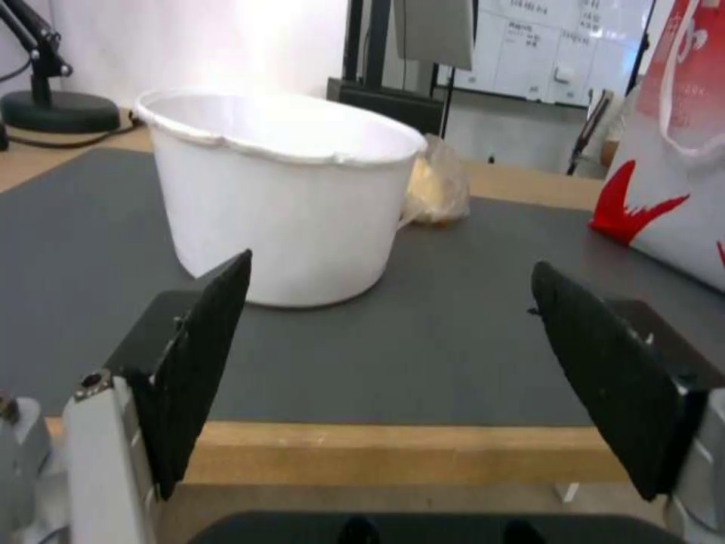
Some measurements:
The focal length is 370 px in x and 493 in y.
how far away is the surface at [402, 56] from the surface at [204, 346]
roughly 85.4 in
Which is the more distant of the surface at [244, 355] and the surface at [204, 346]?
the surface at [244, 355]
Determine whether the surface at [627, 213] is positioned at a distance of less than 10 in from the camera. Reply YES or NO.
NO
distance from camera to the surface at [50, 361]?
roughly 7.7 in
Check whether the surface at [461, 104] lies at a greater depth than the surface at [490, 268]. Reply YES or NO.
YES
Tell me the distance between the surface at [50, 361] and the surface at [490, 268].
roughly 14.0 in
